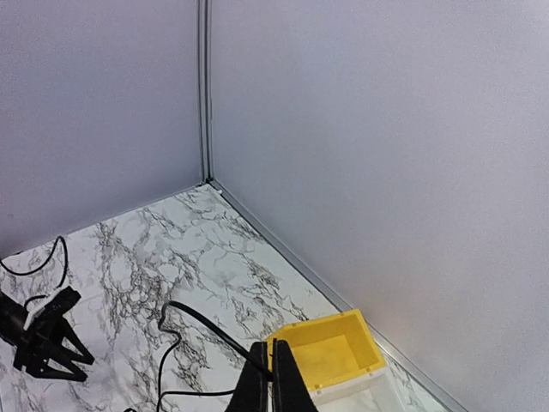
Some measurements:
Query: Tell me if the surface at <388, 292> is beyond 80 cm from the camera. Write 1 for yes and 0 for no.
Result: 0
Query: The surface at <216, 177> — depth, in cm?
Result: 94.0
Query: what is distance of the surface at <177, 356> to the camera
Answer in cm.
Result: 46.9
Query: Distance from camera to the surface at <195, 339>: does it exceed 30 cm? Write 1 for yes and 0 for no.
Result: 1
